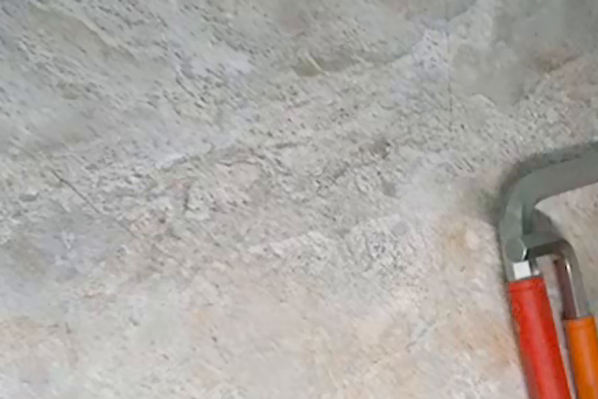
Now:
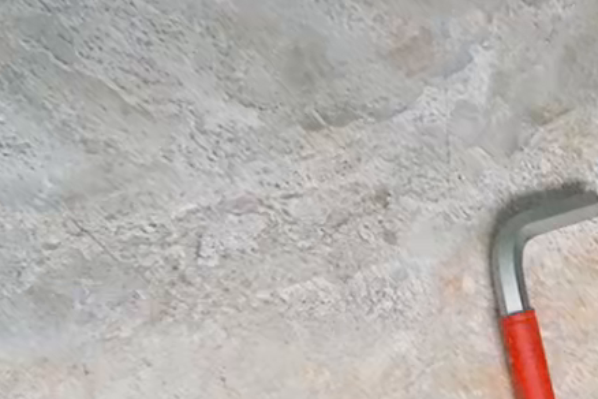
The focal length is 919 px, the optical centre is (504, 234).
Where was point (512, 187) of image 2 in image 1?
[518, 138]
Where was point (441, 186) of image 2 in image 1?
[443, 136]
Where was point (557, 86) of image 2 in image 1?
[565, 31]
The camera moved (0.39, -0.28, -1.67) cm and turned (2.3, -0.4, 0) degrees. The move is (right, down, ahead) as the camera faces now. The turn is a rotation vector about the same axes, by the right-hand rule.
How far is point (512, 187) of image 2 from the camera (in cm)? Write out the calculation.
Match in image 1: (518, 138)
Lens distortion: small, but non-square pixels can throw off triangulation
Depth by eye: about 35.6 cm
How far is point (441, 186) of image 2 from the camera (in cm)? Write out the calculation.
Match in image 1: (443, 136)
Lens distortion: small, but non-square pixels can throw off triangulation
Depth by eye: about 34.3 cm
